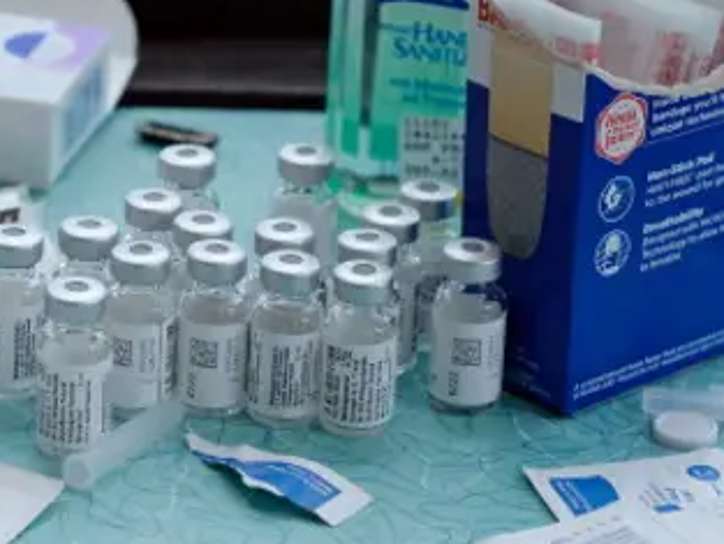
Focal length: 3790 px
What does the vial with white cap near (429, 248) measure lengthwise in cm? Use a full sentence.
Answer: In the real world, the longest dimension of the vial with white cap near (429, 248) is about 4.0 centimetres.
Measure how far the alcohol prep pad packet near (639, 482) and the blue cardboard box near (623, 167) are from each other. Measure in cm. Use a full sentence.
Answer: The real-world distance between the alcohol prep pad packet near (639, 482) and the blue cardboard box near (623, 167) is approximately 6.4 centimetres.
